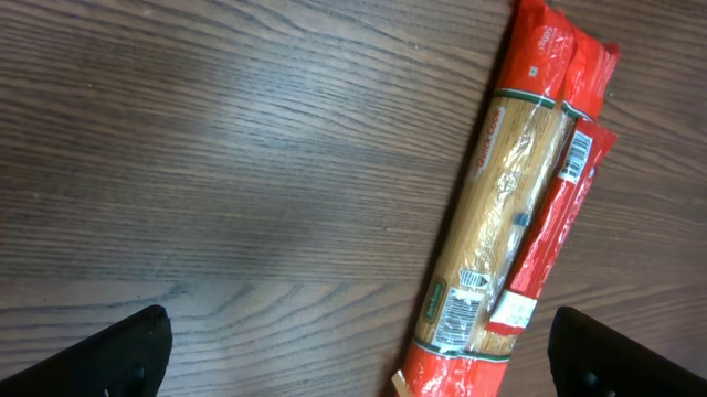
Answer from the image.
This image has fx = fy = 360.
Prompt: Out of the spot at [584, 239] and the spot at [474, 67], which one is the farther away?
Response: The spot at [584, 239].

Prompt: What's the camera's distance to the spot at [399, 308]? Answer in inches.
Response: 10.3 inches.

Prompt: Tell me how far into the scene the spot at [669, 255] sits, measured from the camera. Answer in inches.
Response: 14.8 inches.

Prompt: Between the spot at [326, 290] and the spot at [516, 360], how much farther out is the latter? Answer in inches.
Response: 3.4 inches.

